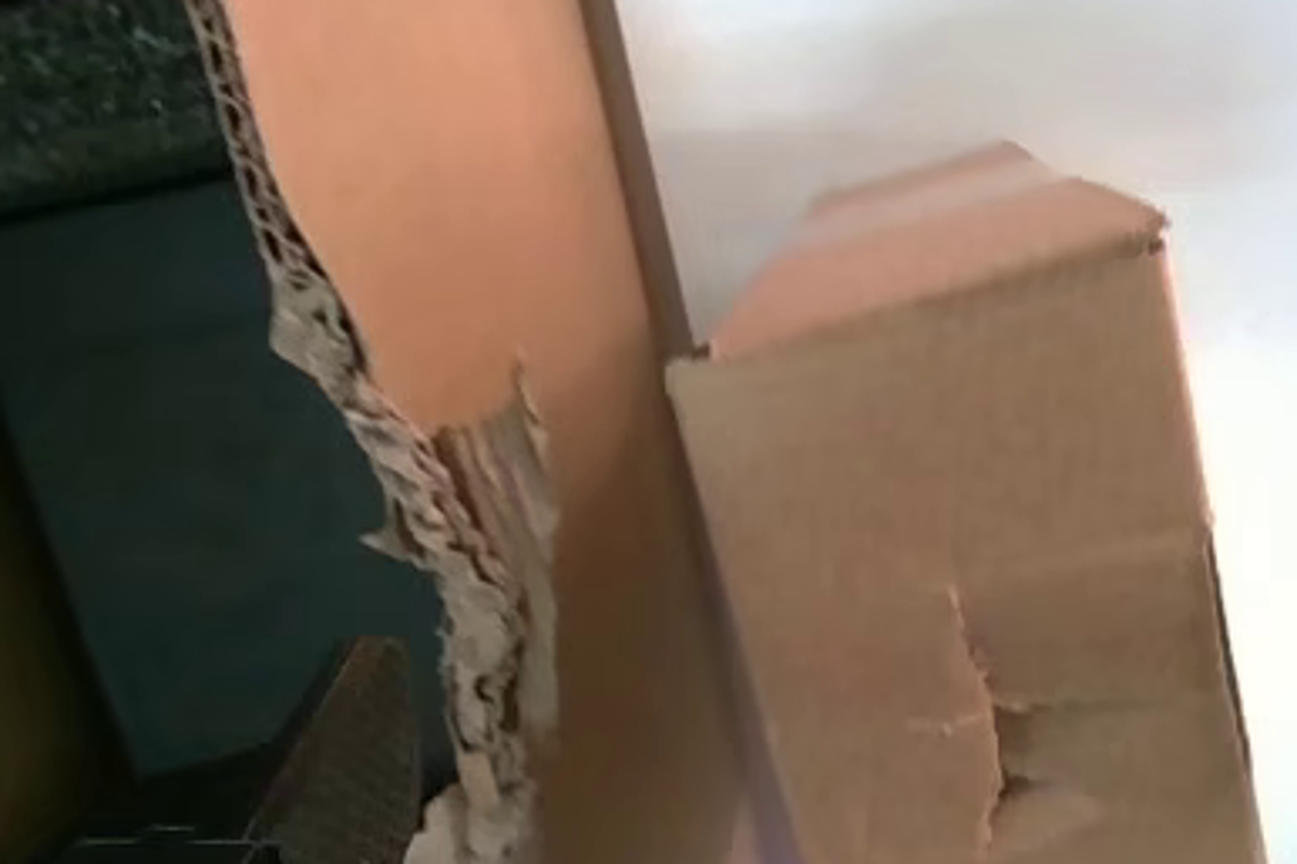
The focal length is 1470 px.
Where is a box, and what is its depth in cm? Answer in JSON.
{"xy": [932, 388], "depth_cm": 15.0}
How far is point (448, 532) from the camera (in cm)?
20.6
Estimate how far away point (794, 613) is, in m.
0.159
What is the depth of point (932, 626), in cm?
15.9
